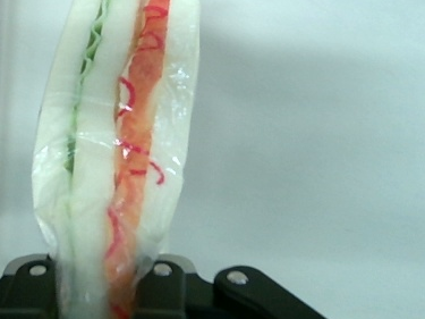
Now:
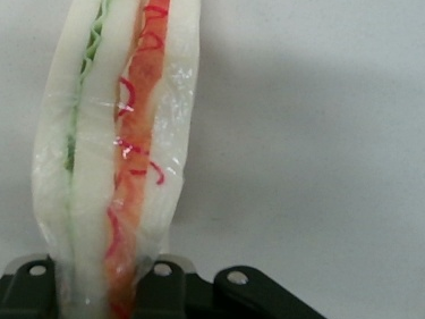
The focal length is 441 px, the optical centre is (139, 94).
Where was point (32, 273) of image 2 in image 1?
on the gripper
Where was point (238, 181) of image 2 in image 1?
[373, 203]
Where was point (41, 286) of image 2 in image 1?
on the gripper
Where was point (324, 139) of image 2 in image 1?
out of view
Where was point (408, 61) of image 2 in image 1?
out of view
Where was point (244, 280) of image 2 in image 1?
on the gripper
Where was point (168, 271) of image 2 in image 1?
on the gripper
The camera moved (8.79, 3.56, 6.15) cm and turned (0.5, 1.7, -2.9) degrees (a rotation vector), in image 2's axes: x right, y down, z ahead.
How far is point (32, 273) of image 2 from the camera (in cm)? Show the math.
Match in image 1: it moves with the camera, so can't triangulate
Depth by eye ≈ 11.8 cm
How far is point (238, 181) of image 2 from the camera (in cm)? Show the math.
Match in image 1: (373, 203)
Lens distortion: small
Without the rotation = (373, 203) rotated by (-0.5, -1.7, 2.9) degrees = (351, 217)
Disparity in x = 351 - 238 = 113 px
Pixels from centre = 351 - 139 = 212 px
Depth = (focal length * move right - pixels from centre * move ahead) / disparity = (441 * 8.79 - 212 * 6.15) / 113 = (3876.39 - 1303.8) / 113 = 2572.59 / 113 = 22.8 cm
